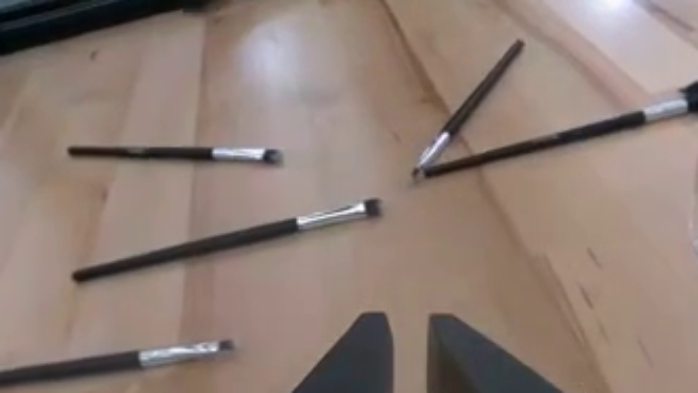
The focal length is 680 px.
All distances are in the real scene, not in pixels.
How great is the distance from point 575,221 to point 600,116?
0.261 feet

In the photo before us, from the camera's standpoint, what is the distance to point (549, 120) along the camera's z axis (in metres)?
0.335

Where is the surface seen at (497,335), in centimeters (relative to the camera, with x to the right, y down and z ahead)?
(5.1, 4.8, 23.3)

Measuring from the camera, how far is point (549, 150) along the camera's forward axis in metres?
0.314

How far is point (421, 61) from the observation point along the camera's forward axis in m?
0.413

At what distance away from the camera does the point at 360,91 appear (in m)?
0.398

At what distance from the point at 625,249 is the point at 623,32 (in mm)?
186

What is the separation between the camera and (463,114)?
35.1 centimetres

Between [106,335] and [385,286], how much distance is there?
114 millimetres

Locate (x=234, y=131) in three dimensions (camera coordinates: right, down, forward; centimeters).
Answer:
(-6.5, -3.6, 38.8)

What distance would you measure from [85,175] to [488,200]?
22.6 centimetres

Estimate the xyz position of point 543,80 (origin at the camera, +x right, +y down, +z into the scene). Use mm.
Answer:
(103, -61, 366)

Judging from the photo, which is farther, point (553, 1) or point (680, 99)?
point (553, 1)

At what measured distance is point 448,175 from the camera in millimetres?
314

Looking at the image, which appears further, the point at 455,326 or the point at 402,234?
the point at 402,234

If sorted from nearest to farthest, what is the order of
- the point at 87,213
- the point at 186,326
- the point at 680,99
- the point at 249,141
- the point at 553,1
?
1. the point at 186,326
2. the point at 680,99
3. the point at 87,213
4. the point at 249,141
5. the point at 553,1

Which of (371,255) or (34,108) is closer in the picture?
(371,255)

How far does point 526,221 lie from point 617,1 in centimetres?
22.0

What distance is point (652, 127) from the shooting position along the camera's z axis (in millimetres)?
314

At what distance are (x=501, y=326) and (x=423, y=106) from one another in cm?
16.3

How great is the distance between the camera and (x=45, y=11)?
594 millimetres

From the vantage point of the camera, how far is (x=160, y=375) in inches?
9.78

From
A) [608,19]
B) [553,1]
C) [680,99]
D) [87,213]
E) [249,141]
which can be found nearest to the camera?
[680,99]
